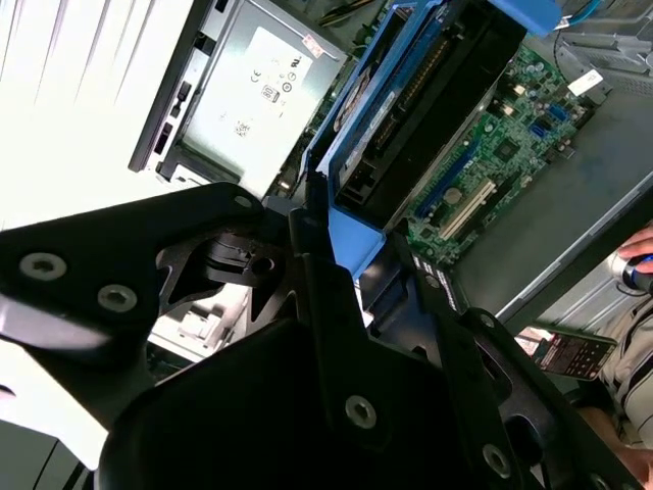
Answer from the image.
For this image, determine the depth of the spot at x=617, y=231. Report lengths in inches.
about 12.4 in
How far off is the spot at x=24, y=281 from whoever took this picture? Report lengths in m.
about 0.062 m
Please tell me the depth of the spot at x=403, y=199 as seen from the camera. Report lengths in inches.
about 5.5 in
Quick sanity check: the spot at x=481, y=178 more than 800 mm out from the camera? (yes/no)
no
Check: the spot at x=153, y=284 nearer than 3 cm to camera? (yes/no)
no
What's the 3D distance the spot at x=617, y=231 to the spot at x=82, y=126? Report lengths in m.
about 0.556 m
